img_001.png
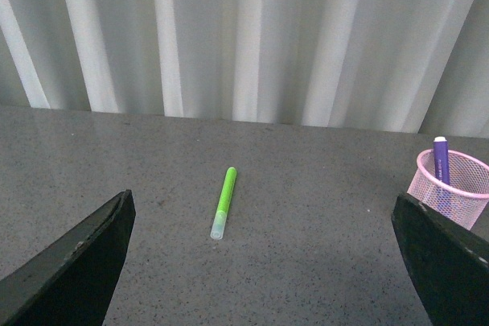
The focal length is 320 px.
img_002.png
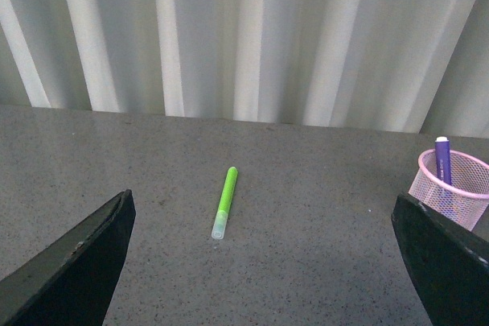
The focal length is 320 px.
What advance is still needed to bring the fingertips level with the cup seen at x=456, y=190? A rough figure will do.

20 cm

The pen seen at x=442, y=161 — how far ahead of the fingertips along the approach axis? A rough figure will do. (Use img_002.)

26 cm

